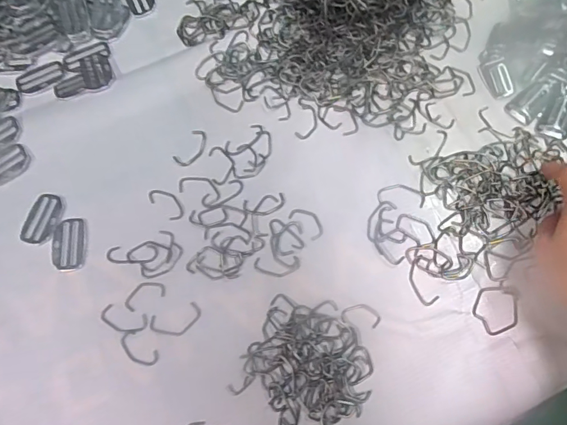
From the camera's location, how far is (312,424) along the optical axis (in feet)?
1.089

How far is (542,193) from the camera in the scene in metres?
0.377

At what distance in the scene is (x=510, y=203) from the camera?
1.237 ft

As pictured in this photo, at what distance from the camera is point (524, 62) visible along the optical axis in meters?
0.424

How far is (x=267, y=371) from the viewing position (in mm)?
349

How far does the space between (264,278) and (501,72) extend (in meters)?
0.298

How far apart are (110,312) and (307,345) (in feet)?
0.537

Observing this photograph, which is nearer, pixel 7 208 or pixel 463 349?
pixel 463 349

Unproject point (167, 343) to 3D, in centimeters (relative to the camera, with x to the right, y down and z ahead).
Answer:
(-9.2, 10.6, 36.6)

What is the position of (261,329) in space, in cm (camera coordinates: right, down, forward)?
(-1.7, 9.4, 36.0)

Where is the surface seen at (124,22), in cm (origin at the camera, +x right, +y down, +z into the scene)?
(-16.0, -19.2, 48.4)

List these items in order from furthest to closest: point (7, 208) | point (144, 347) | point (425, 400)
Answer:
point (7, 208), point (144, 347), point (425, 400)

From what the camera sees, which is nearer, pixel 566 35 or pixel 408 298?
pixel 408 298

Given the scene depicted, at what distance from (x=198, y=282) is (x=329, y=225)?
0.120 m

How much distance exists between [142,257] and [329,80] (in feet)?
0.776

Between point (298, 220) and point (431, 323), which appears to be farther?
point (298, 220)

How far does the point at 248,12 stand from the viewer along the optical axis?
1.550 ft

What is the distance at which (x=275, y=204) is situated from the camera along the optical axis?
1.313ft

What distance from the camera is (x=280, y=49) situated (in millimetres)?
456

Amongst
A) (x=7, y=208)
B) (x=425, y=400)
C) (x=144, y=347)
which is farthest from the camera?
(x=7, y=208)

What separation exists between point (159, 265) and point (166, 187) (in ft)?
0.236

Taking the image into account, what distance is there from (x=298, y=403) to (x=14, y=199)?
30.6 centimetres

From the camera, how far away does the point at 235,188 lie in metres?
0.410
